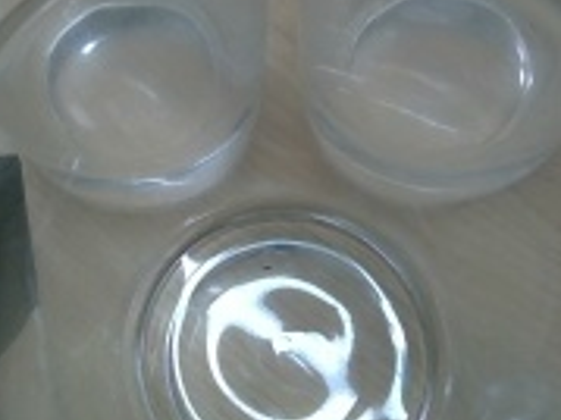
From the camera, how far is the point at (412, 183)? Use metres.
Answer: 0.150 m.
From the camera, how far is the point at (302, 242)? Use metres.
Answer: 0.152 m.
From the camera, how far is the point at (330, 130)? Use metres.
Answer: 0.152 m.
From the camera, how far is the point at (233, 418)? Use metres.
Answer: 0.137 m.
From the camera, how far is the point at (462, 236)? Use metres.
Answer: 0.153 m.
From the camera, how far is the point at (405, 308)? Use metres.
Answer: 0.146 m.
